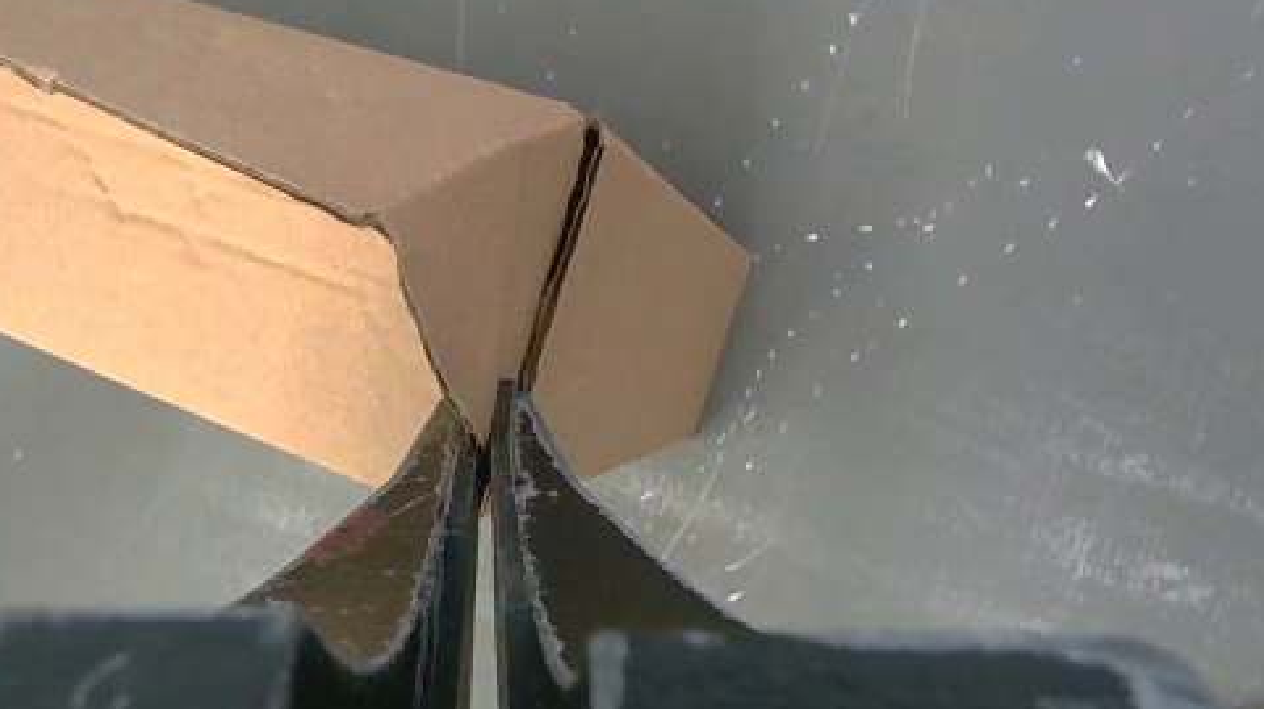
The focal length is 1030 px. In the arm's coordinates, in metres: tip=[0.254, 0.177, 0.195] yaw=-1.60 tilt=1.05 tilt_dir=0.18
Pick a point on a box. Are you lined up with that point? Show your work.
Box: at (285, 232)
Spot straight below the gripper: (640, 416)
Error right in the image ≈ -0.034 m
Error up in the image ≈ 0.029 m
Image right, in the arm's axes = (cos(yaw), sin(yaw)) = (cos(-1.60), sin(-1.60)) = (-0.029, -1.000)
Image up, in the arm's axes = (-sin(yaw), cos(yaw)) = (1.000, -0.029)
Move = error right · image right + error up · image up = -0.034 · (-0.029, -1.000) + 0.029 · (1.000, -0.029) = (0.030, 0.033) m
Target = tip + move = (0.254, 0.177) + (0.030, 0.033) = (0.284, 0.210) m
Length of the move = √(0.030² + 0.033²) = 0.045 m
Lined up (within 0.02 m)? 0.045 ≥ 0.02, so no
